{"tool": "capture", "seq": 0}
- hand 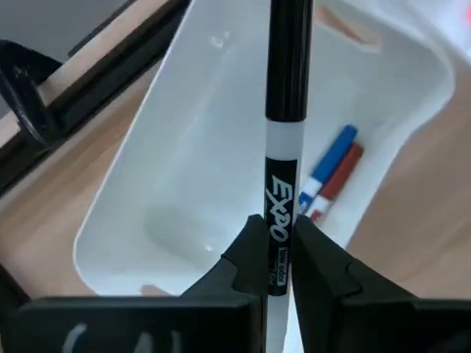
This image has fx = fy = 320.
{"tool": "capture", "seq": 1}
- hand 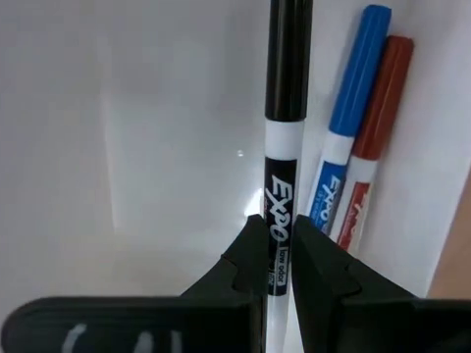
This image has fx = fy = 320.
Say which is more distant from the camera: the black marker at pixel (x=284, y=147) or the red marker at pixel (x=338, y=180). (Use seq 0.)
red marker
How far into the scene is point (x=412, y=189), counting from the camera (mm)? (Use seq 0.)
232
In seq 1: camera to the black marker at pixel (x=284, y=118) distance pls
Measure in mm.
81
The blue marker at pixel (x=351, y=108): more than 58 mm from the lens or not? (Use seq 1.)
Yes.
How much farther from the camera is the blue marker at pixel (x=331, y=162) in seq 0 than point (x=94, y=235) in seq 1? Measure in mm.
73
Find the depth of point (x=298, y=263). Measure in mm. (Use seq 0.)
83
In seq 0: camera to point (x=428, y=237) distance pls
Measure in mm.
233
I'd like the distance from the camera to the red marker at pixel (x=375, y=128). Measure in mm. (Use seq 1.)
120
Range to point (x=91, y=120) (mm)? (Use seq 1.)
137
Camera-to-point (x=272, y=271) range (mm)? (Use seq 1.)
95
